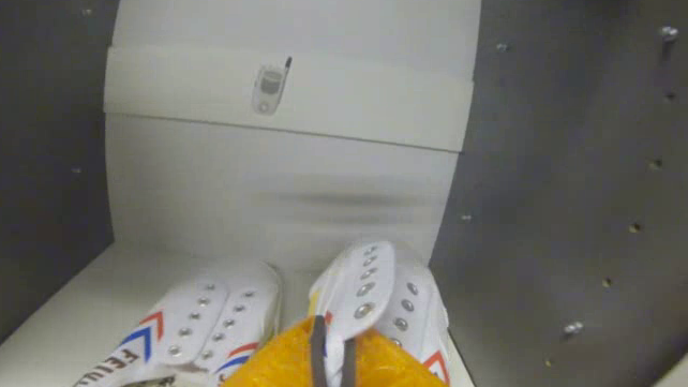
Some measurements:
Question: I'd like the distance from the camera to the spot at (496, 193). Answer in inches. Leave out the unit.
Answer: 9.0

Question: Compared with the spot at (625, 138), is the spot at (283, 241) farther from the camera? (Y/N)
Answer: Y

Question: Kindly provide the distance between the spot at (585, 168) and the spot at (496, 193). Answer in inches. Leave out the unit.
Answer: 3.6

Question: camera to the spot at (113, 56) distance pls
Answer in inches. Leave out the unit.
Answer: 10.4

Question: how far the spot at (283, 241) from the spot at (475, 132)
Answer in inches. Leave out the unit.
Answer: 8.5

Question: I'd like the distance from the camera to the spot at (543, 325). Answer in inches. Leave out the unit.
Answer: 5.8

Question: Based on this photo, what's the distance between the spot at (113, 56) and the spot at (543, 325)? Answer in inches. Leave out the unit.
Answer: 16.5

